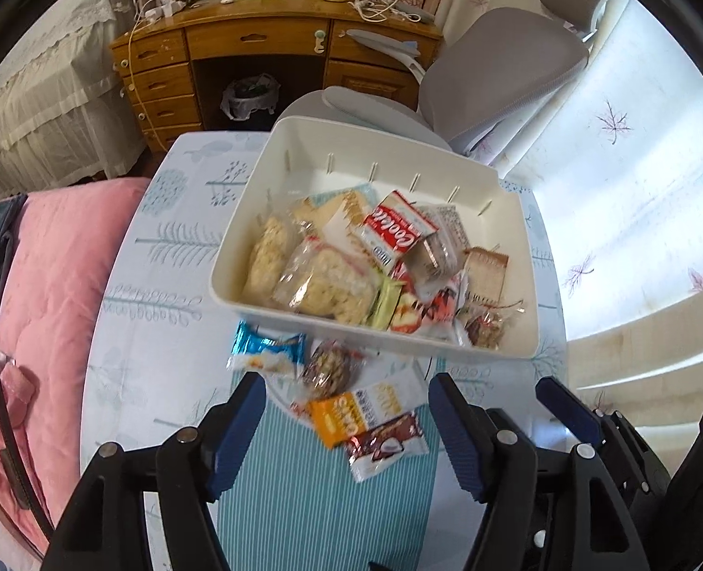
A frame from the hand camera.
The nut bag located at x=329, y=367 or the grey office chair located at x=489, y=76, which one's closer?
nut bag
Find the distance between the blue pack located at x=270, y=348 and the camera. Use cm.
26.8
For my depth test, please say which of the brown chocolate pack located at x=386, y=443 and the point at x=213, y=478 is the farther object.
brown chocolate pack located at x=386, y=443
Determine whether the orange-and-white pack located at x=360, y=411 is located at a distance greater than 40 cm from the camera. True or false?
False
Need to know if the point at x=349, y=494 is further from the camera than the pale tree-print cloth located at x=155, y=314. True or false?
False
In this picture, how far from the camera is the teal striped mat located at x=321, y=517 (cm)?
22.9
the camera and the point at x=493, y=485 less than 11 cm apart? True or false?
True
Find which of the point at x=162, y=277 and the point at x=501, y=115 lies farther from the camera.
point at x=501, y=115
